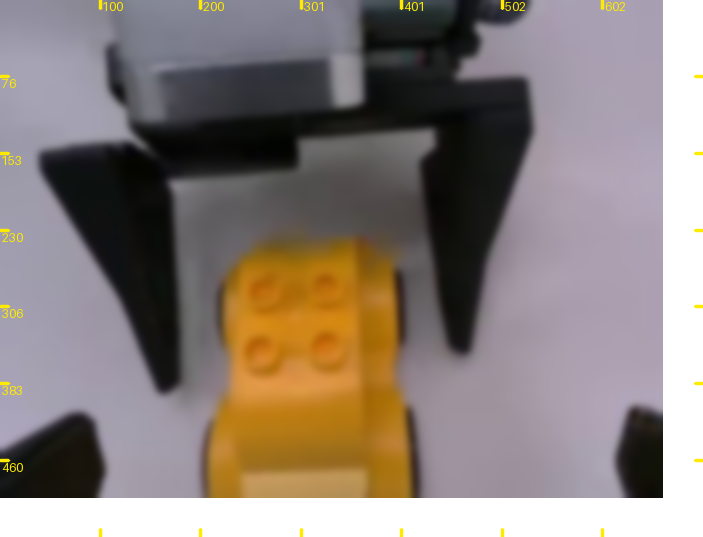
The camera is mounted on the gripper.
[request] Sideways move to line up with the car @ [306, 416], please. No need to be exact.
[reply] 12 mm to the left
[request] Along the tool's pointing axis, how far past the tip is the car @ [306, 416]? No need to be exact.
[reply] 29 mm
